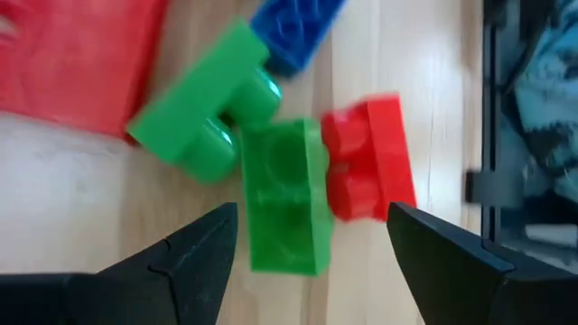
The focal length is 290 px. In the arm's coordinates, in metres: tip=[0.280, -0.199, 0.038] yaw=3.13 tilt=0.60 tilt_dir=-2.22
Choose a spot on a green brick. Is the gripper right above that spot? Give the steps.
Green brick: pixel (290, 216)
Spot straight below the gripper: (310, 215)
Gap right in the picture ≈ -0.006 m
Gap up in the picture ≈ 0.000 m
Picture right, in the arm's axes = (cos(yaw), sin(yaw)) = (cos(3.13), sin(3.13)) = (-1.000, 0.012)
Picture up, in the arm's axes = (-sin(yaw), cos(yaw)) = (-0.012, -1.000)
Move = gap right * picture right + gap up * picture up = -0.006 * (-1.000, 0.012) + 0.000 * (-0.012, -1.000) = (0.006, 0.000) m
Target = tip + move = (0.280, -0.199) + (0.006, 0.000) = (0.286, -0.199) m
Distance to move = sqrt(0.006^2 + 0.000^2) = 0.006 m
Lined up (within 0.02 m)? 0.006 < 0.02, so yes
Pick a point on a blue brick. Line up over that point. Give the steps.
Blue brick: pixel (292, 23)
Spot straight below the gripper: (310, 215)
Gap right in the picture ≈ 0.000 m
Gap up in the picture ≈ 0.092 m
Picture right, in the arm's axes = (cos(yaw), sin(yaw)) = (cos(3.13), sin(3.13)) = (-1.000, 0.012)
Picture up, in the arm's axes = (-sin(yaw), cos(yaw)) = (-0.012, -1.000)
Move = gap right * picture right + gap up * picture up = 0.000 * (-1.000, 0.012) + 0.092 * (-0.012, -1.000) = (-0.001, -0.092) m
Target = tip + move = (0.280, -0.199) + (-0.001, -0.092) = (0.279, -0.291) m
Distance to move = sqrt((-0.001)^2 + (-0.092)^2) = 0.092 m
Already lined up (within 0.02 m)? 0.092 >= 0.02, so no
